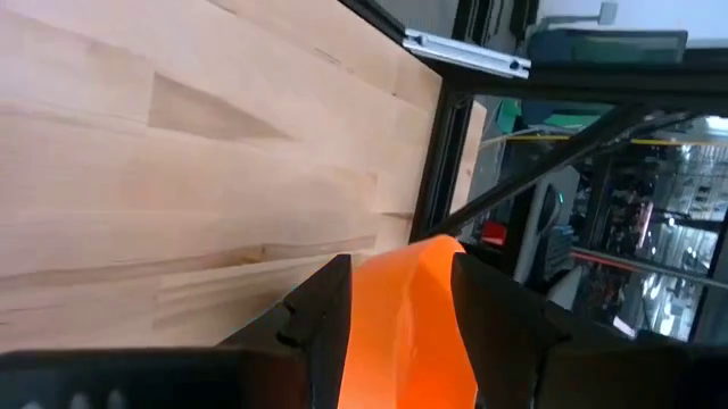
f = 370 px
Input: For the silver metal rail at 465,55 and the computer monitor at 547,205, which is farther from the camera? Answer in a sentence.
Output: Between the silver metal rail at 465,55 and the computer monitor at 547,205, the more distant from the lens is the computer monitor.
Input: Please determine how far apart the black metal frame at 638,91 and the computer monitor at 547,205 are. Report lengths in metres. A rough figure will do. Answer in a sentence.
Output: From the black metal frame at 638,91 to the computer monitor at 547,205 it is 0.63 m.
